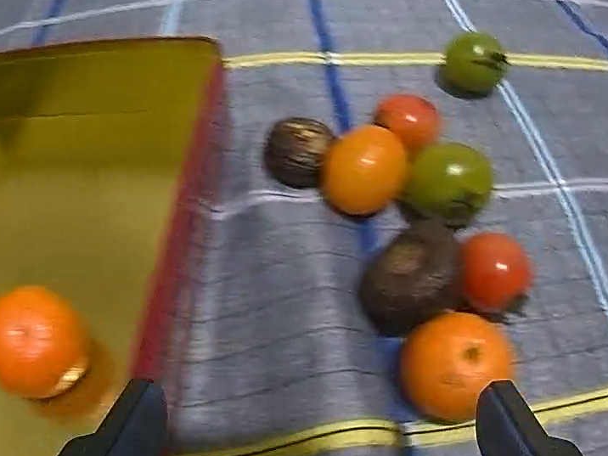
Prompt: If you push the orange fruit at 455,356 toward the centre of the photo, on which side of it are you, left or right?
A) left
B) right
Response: B

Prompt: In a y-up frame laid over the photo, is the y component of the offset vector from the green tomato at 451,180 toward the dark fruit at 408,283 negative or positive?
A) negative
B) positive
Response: A

